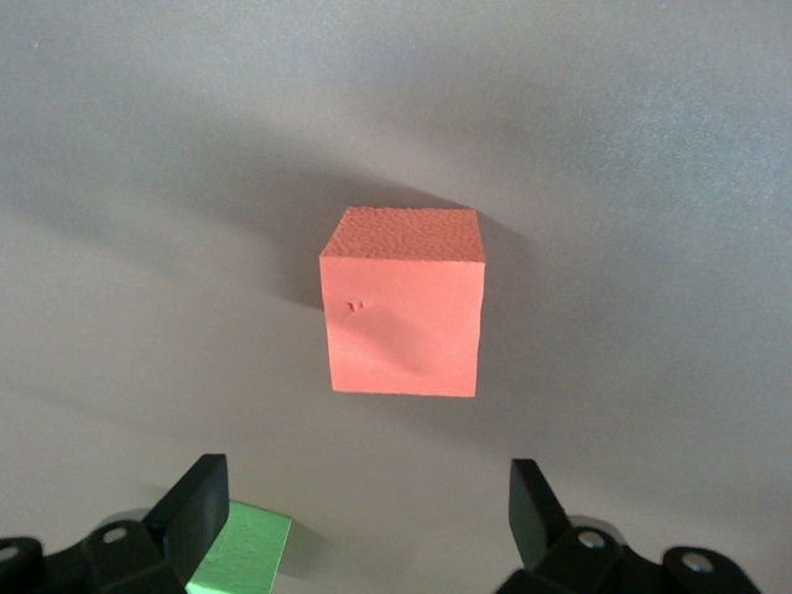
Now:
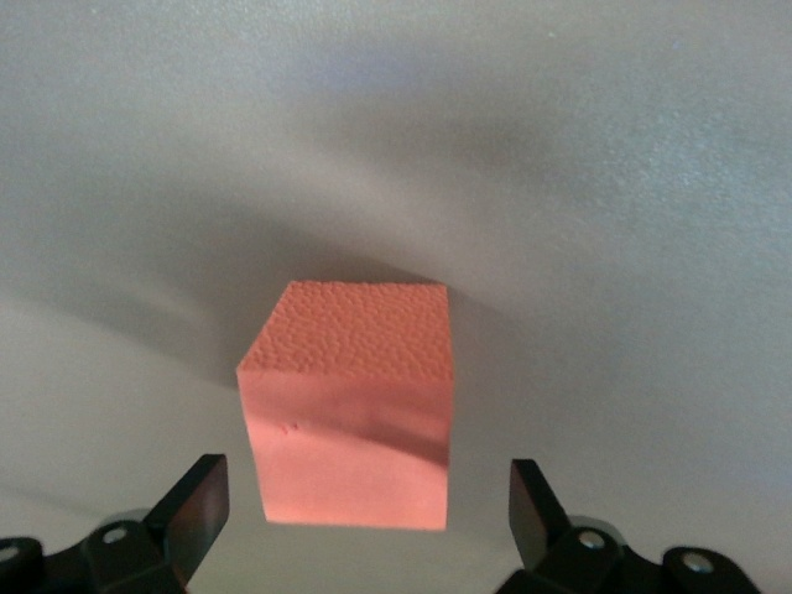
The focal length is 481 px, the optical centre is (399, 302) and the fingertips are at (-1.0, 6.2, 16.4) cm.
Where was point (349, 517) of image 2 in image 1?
[398, 387]
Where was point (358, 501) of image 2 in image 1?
[406, 371]
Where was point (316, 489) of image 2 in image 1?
[374, 359]
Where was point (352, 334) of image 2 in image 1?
[403, 238]
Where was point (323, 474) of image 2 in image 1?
[380, 345]
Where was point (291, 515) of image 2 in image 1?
[352, 382]
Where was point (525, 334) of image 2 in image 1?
[539, 254]
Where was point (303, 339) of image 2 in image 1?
[366, 240]
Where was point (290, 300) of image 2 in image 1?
[350, 218]
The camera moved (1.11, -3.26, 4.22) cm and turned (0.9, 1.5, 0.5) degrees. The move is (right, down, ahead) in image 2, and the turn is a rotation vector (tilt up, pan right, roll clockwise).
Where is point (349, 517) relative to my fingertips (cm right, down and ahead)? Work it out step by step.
Same point in image 1: (398, 387)
Lens distortion: small
With the camera's turn undone = (398, 387) rotated by (-0.9, -1.5, -0.5) degrees = (386, 395)
Disparity in y = 395 - 517 = -122 px
Pixels from centre = 395 - 302 = 93 px
Depth = (focal length * move down - pixels from centre * move ahead) / disparity = (481 * (-3.26) - 93 * 4.22) / (-122) = (-1568.06 - 392.46) / (-122) = -1960.52 / (-122) = 16.1 cm
Right of the camera = (x - centre x) * depth / focal length = (349 - 399) * 16.1 / 481 = -1.7 cm
Down from the camera = (y - centre y) * depth / focal length = (517 - 302) * 16.1 / 481 = 7.2 cm
Offset = (right, down, depth) - fingertips = (-1.7, 7.2, 16.1) - (-1.0, 6.2, 16.4) = (-0.7, 1.0, -0.3) cm
Between the fingers? yes
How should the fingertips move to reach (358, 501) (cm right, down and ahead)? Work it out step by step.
Same point in image 1: (406, 371)
Lens distortion: small
With the camera's turn undone = (406, 371) rotated by (-0.9, -1.5, -0.5) degrees = (394, 379)
Disparity in y = 379 - 501 = -122 px
Pixels from centre = 379 - 302 = 77 px
Depth = (focal length * move down - pixels from centre * move ahead) / disparity = (481 * (-3.26) - 77 * 4.22) / (-122) = (-1568.06 - 324.94) / (-122) = -1893 / (-122) = 15.5 cm
Right of the camera = (x - centre x) * depth / focal length = (358 - 399) * 15.5 / 481 = -1.3 cm
Down from the camera = (y - centre y) * depth / focal length = (501 - 302) * 15.5 / 481 = 6.4 cm
Offset = (right, down, depth) - fingertips = (-1.3, 6.4, 15.5) - (-1.0, 6.2, 16.4) = (-0.3, 0.2, -0.9) cm
Between the fingers? yes
